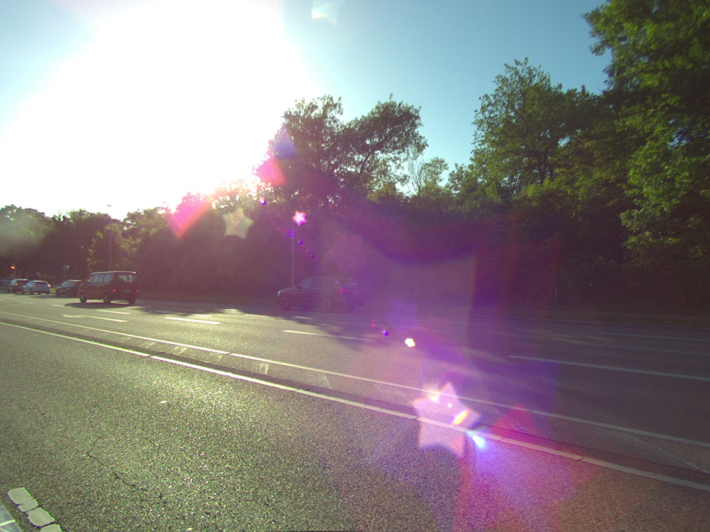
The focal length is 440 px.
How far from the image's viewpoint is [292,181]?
3188cm

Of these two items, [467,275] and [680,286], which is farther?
[467,275]

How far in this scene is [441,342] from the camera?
1018 cm

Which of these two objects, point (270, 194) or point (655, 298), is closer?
point (655, 298)

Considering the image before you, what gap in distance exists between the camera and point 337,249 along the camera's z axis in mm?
36291

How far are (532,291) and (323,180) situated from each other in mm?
16182

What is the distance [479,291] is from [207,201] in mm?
38932

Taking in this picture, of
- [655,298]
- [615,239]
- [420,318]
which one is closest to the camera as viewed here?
[420,318]

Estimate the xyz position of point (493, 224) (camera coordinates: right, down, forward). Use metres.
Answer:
(7.91, -2.30, 26.26)

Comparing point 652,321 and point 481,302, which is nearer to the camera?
point 652,321

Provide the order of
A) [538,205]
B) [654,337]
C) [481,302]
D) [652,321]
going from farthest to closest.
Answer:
[538,205] > [481,302] > [652,321] > [654,337]

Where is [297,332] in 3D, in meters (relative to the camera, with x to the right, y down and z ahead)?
(-1.55, 1.71, 11.71)

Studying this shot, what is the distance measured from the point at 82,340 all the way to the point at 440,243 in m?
19.7

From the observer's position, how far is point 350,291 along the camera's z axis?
19.6m

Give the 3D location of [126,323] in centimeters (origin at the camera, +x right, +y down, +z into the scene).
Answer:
(-755, 185, 1408)

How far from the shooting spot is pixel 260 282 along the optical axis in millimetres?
35783

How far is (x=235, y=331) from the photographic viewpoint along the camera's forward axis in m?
11.7

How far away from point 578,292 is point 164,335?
20143 millimetres

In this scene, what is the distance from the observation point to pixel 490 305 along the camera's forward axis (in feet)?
80.4

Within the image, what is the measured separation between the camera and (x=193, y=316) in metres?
17.1

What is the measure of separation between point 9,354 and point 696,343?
14.8 meters

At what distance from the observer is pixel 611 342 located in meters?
11.0

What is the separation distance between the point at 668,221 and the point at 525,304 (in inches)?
276
